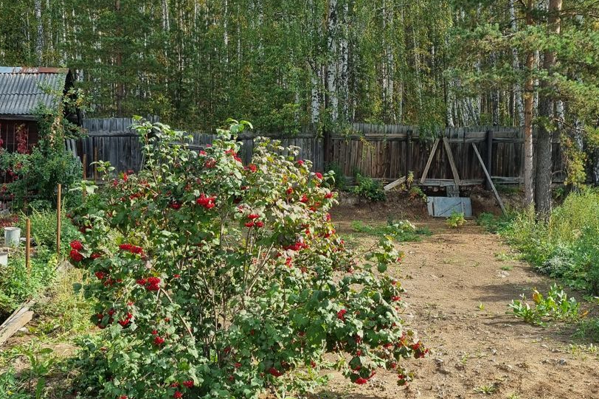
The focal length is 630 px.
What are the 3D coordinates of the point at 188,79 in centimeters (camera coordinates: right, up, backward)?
(-376, 407, -2156)

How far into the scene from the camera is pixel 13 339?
18.6ft

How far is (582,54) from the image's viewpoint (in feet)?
36.8

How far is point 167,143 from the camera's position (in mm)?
3882

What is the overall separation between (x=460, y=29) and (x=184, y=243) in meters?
9.42

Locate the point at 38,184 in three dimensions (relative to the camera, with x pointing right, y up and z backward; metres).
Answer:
(-4.81, 0.27, -11.80)

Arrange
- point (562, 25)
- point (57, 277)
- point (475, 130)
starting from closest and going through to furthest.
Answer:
1. point (57, 277)
2. point (562, 25)
3. point (475, 130)

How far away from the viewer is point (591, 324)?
603cm

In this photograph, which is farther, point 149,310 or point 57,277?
point 57,277

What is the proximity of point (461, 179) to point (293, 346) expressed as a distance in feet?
44.6

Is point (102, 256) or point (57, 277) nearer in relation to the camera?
point (102, 256)

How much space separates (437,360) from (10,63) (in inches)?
860

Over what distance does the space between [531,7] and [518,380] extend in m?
9.81

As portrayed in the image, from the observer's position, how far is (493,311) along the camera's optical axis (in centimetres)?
677

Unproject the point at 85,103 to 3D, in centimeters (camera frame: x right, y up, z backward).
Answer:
(-550, 246, -1639)

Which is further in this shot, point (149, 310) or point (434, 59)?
point (434, 59)

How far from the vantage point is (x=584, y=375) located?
4866mm

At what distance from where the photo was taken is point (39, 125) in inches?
481

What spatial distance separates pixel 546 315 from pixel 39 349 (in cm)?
487

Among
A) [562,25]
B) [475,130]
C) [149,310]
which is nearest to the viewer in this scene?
[149,310]

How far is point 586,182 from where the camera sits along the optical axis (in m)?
16.8

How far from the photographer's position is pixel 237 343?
373 cm

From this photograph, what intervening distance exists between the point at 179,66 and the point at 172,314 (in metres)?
19.2
